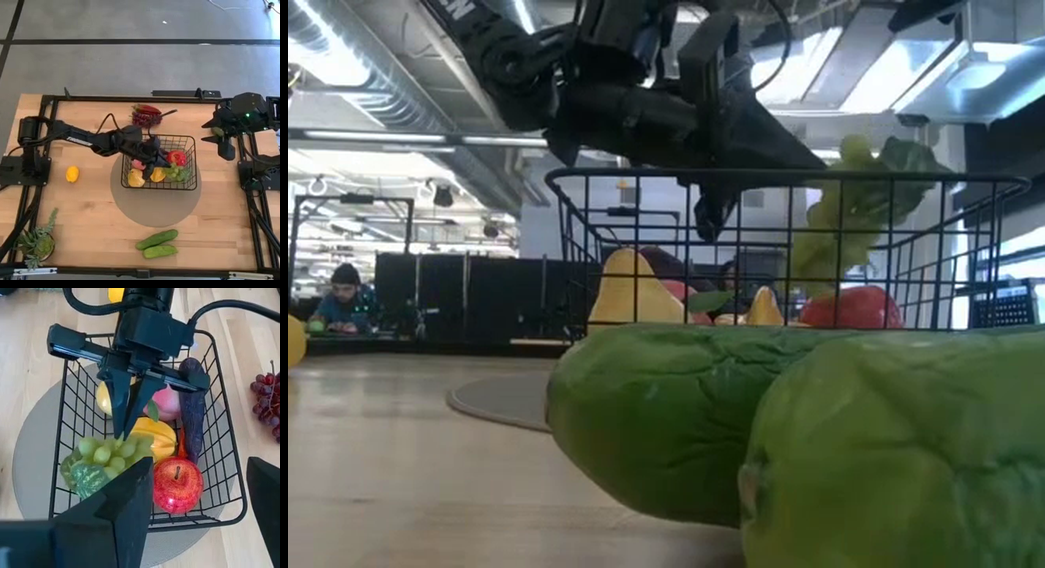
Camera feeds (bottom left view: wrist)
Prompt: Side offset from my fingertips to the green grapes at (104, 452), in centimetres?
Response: From here, 7.9 cm to the left.

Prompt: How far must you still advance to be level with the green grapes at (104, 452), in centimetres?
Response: I'd say 14.0 cm.

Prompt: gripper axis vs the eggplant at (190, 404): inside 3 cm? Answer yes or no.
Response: No.

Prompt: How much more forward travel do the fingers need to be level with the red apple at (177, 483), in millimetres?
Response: The red apple at (177, 483): 198 mm.

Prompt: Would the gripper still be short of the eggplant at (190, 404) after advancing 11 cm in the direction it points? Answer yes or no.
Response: Yes.

